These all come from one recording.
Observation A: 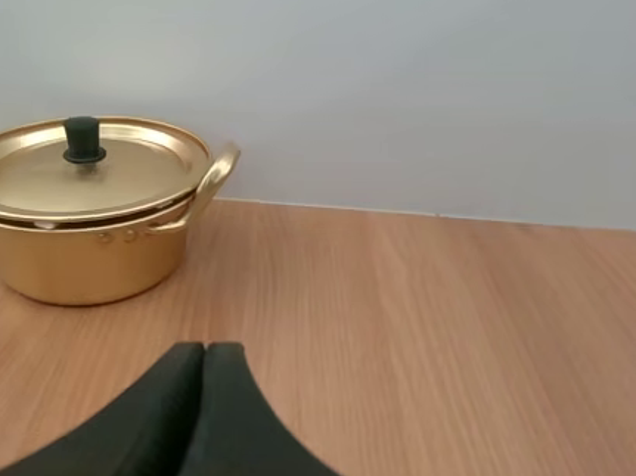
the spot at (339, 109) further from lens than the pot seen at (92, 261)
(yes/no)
Yes.
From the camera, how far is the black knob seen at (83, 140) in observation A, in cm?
36.0 centimetres.
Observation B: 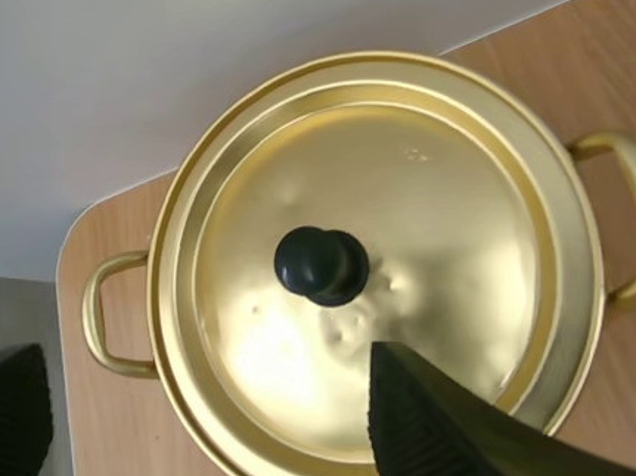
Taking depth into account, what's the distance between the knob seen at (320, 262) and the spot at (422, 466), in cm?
10.5 centimetres.
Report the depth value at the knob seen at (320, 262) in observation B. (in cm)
19.1 centimetres.
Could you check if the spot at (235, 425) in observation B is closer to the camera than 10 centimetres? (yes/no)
No.
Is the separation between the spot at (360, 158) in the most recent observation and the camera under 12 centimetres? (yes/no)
No.
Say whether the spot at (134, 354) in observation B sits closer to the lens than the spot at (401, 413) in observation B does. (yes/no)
No.
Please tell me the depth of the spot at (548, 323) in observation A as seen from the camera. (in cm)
39.3 centimetres.
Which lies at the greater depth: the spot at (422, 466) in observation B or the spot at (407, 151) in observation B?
The spot at (407, 151) in observation B.
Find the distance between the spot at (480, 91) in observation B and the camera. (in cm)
20.4 centimetres.
